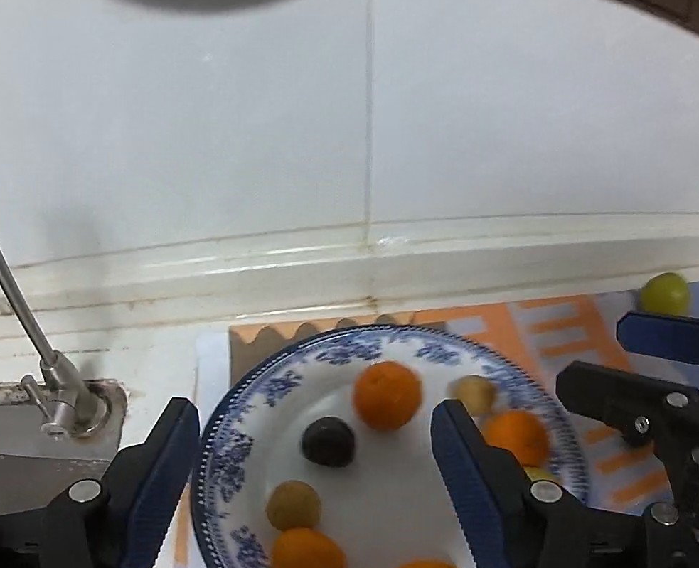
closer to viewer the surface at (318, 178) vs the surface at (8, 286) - the surface at (8, 286)
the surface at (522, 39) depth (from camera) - 24.5 cm
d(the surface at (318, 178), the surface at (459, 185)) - 10.4 cm
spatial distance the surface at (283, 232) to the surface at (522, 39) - 21.9 cm
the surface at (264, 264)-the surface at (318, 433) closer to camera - the surface at (318, 433)
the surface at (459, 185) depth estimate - 31.1 cm
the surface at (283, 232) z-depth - 31.0 cm
